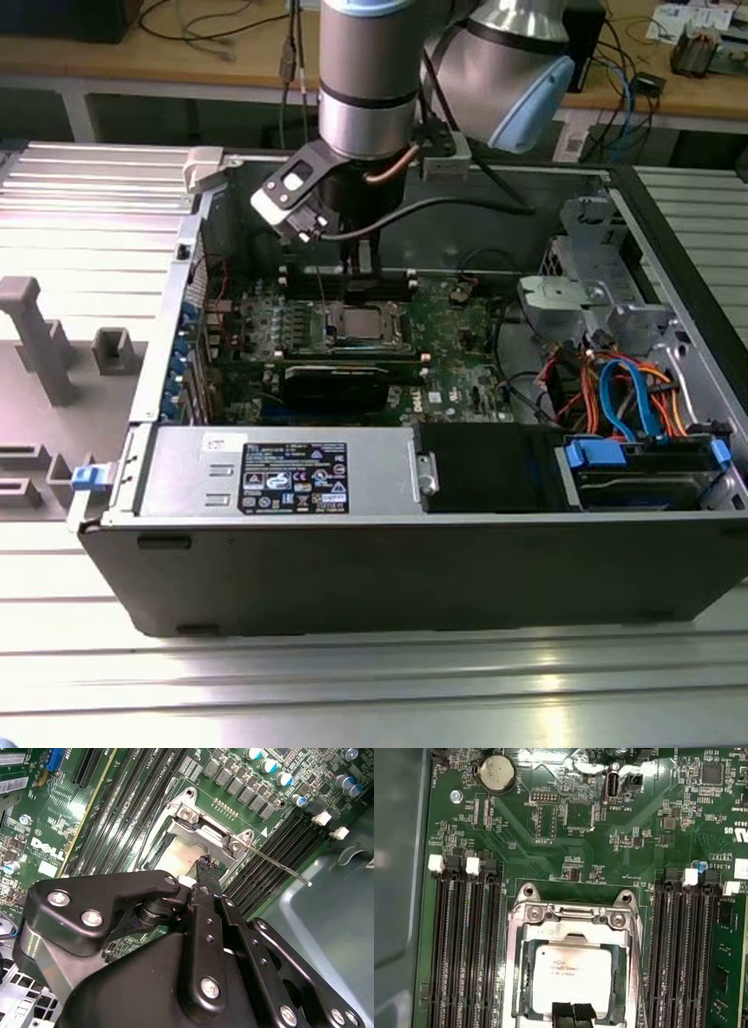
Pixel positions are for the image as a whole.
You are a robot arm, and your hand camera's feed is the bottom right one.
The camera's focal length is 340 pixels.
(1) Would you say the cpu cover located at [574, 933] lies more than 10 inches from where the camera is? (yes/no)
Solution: no
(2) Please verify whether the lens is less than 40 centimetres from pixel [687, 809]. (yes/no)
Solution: yes
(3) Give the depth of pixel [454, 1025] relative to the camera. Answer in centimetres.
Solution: It's about 19.9 centimetres away.
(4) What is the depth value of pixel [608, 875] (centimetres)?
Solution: That's 19.8 centimetres.
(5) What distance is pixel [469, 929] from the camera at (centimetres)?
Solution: Estimated at 19.7 centimetres.
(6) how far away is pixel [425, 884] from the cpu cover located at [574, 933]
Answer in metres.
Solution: Estimated: 0.091 metres.
